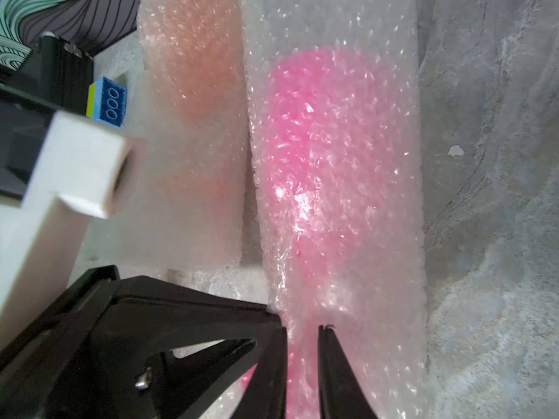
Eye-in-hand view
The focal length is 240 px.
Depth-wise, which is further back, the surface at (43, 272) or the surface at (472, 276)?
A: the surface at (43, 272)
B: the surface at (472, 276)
B
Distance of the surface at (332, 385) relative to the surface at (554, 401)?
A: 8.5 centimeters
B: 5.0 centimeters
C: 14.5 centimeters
C
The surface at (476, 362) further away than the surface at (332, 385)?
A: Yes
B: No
A
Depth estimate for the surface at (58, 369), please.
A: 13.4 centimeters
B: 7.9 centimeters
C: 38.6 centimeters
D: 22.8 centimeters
B
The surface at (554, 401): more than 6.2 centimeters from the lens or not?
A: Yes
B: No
A
